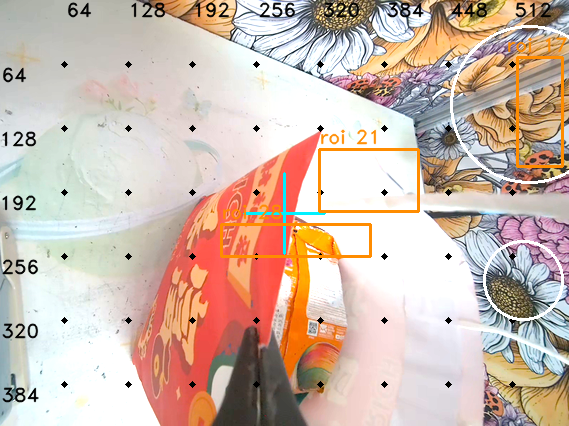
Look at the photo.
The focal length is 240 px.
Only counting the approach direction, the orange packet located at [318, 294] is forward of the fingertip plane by 10.4 centimeters.
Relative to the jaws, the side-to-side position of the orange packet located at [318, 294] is 5.6 centimeters to the right.
